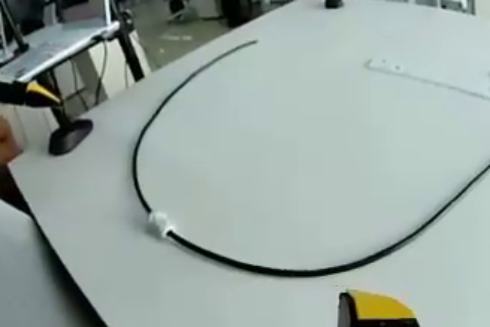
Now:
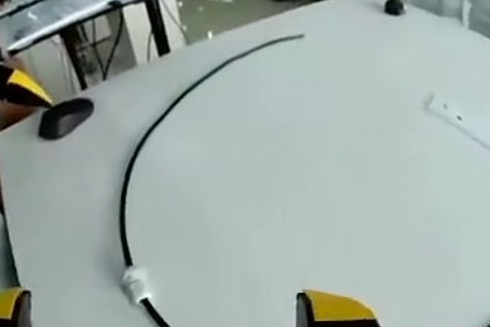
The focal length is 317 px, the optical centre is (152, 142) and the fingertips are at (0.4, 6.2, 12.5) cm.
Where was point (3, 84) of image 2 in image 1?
[23, 92]
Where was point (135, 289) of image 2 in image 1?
[160, 224]
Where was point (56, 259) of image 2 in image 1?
[87, 229]
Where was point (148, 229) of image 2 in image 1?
[162, 192]
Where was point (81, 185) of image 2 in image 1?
[96, 177]
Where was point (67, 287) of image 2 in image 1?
[102, 243]
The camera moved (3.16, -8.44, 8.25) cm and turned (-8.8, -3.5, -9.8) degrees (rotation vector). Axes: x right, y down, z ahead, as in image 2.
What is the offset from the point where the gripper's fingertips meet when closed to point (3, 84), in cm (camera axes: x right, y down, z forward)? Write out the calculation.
In image 1: (23, 92)
Lens distortion: large, but it has little effect on this depth
Without the rotation = (23, 92) rotated by (8.8, 3.5, 9.8) degrees = (55, 22)
Shift in y = 22 - 84 = -62 px
Pixels from centre = 22 - 142 = -120 px
Depth = (focal length · move down - pixels from centre · move ahead) / shift = (317 · (-8.44) - (-120) · 8.25) / (-62) = (-2675.48 - (-990)) / (-62) = -1685.48 / (-62) = 27.2 cm
Right of the camera ≈ -14.0 cm
Down from the camera ≈ -5.5 cm
From the fingertips = (right, down, depth) - fingertips = (-14.0, -5.5, 27.2) - (0.4, 6.2, 12.5) = (-14.4, -11.7, 14.7) cm
Is that point where the fingertips would close? no
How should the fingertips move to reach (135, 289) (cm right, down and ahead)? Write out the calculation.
In image 1: (160, 224)
Lens distortion: too large to triangulate
Depth by eye ≈ 24.8 cm
Right of the camera ≈ -1.5 cm
Down from the camera ≈ 12.4 cm
From the fingertips = (right, down, depth) - fingertips = (-1.5, 12.4, 24.8) - (0.4, 6.2, 12.5) = (-1.9, 6.2, 12.3) cm
Is that point where the fingertips would close? no
